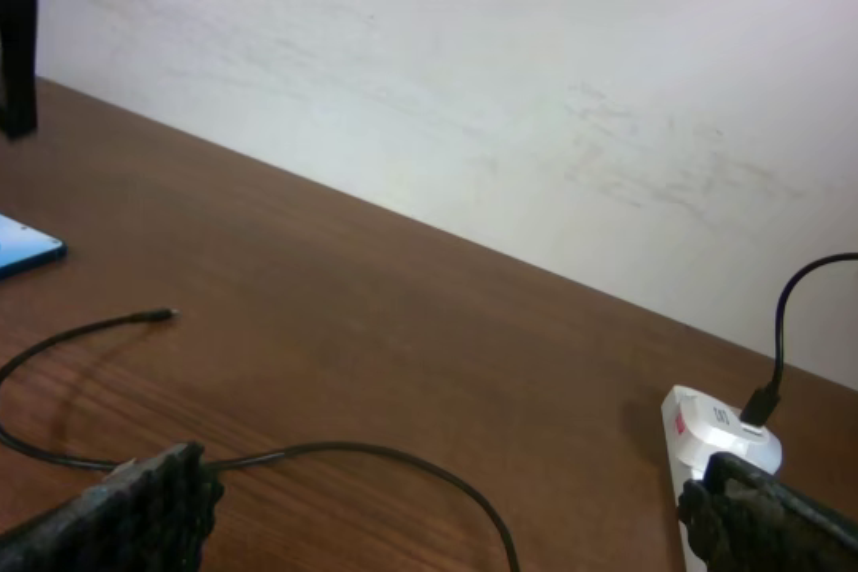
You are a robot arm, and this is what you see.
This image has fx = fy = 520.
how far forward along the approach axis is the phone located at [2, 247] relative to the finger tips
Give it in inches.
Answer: 10.3
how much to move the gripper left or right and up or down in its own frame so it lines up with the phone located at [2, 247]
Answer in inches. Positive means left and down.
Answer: (+12.6, +2.1)
